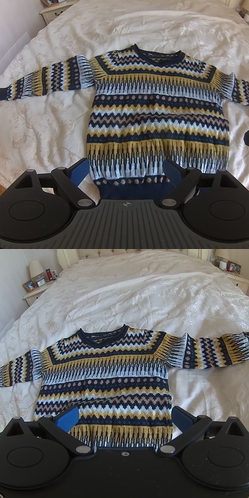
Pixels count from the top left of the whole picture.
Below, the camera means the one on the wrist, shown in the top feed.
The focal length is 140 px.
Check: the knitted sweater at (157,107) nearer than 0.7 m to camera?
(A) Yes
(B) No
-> (A)
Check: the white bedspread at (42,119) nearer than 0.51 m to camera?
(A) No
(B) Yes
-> (B)
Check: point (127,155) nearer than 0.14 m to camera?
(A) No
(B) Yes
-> (A)
